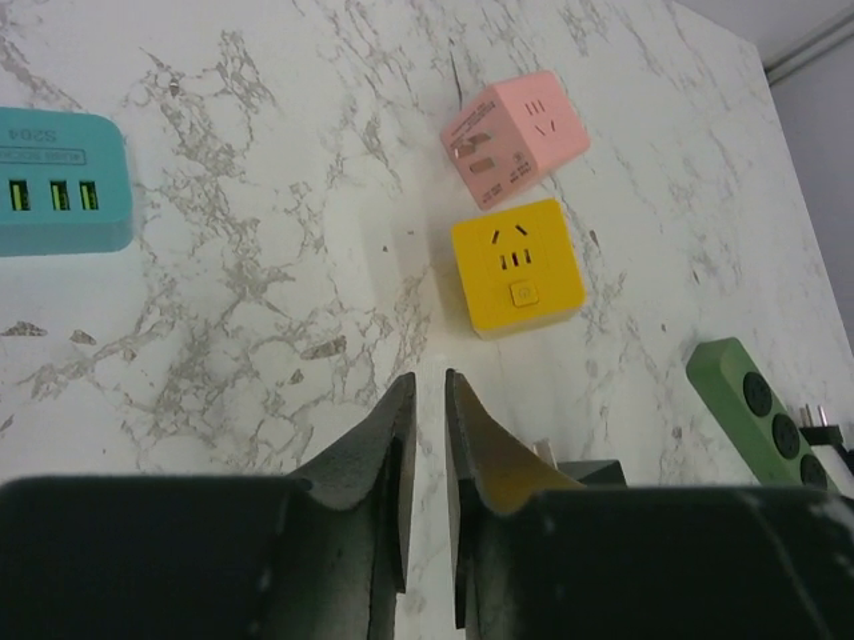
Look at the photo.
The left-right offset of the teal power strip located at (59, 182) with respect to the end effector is 14 centimetres to the left.
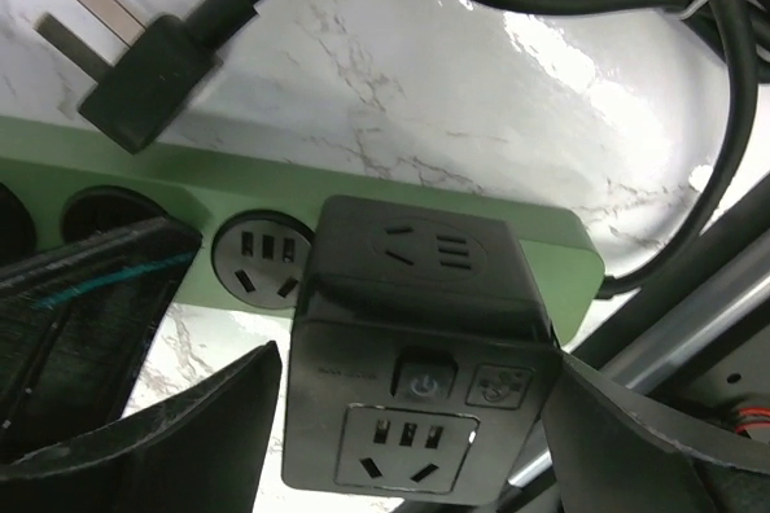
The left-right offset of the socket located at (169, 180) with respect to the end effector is 7 centimetres to the left.
